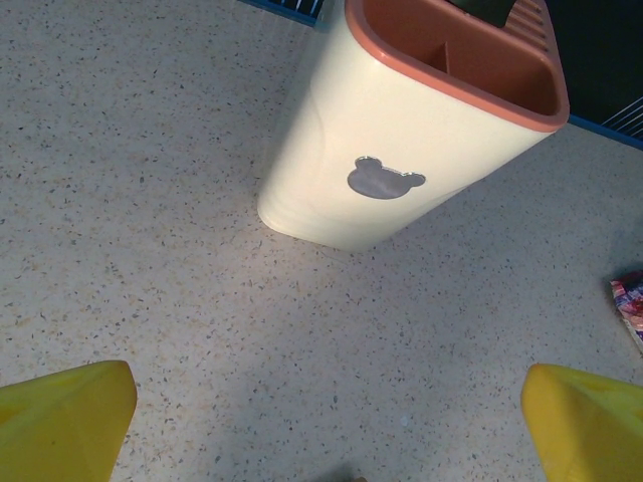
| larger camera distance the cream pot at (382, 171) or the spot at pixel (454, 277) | The spot at pixel (454, 277) |
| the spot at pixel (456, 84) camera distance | 17.7cm |
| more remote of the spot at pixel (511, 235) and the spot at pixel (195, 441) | The spot at pixel (511, 235) |
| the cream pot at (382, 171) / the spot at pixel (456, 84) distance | 7.4cm |
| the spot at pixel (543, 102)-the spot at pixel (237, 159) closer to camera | The spot at pixel (543, 102) |
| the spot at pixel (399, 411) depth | 32.3cm |
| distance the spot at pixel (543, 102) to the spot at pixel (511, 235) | 26.8cm |
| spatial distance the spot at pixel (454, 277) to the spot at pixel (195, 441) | 27.6cm |
